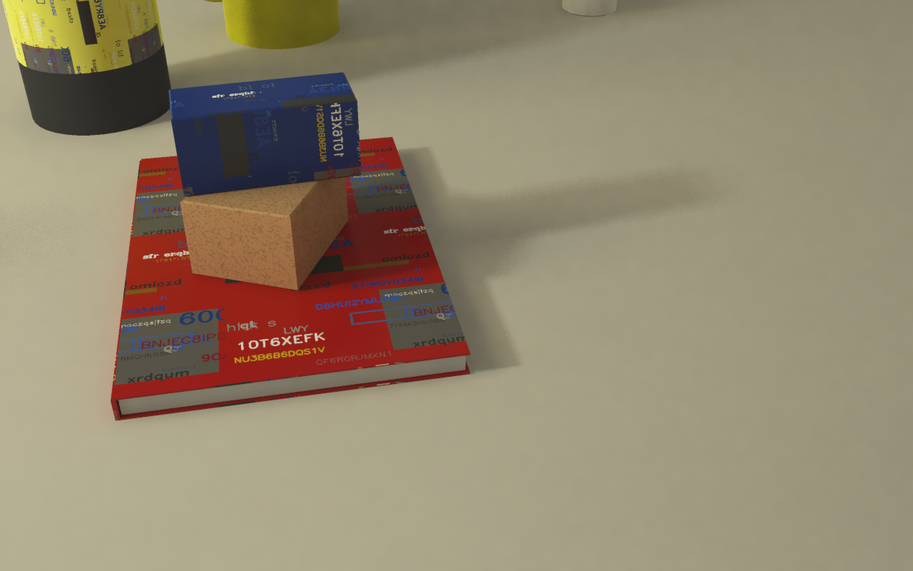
From the image, the width of the box near (265, 133) is estimated at 4.8 cm.
The overall length of the box near (265, 133) works out to 7.9 cm.
